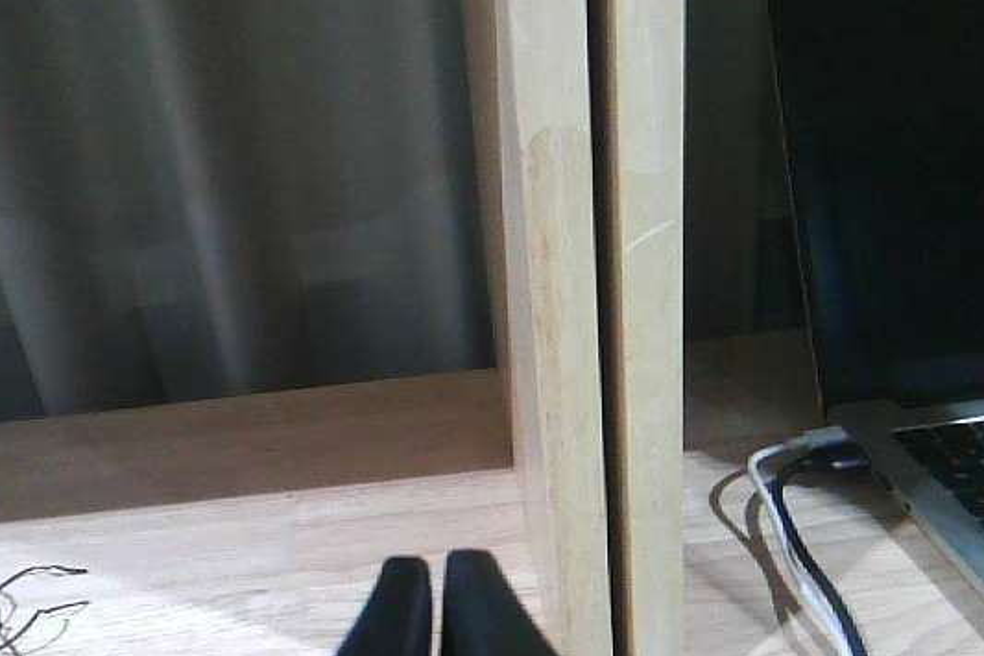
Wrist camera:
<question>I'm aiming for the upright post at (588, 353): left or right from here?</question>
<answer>right</answer>
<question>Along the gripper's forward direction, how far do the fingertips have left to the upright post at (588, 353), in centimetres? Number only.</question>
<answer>13.8</answer>
